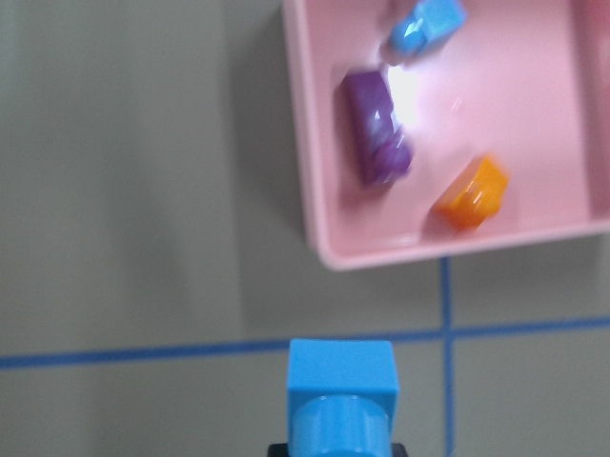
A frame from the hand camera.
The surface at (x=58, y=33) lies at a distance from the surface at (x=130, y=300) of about 22.9 centimetres.
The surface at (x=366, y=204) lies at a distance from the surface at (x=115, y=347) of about 24.2 centimetres.
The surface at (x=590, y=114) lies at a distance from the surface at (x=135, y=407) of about 49.8 centimetres.
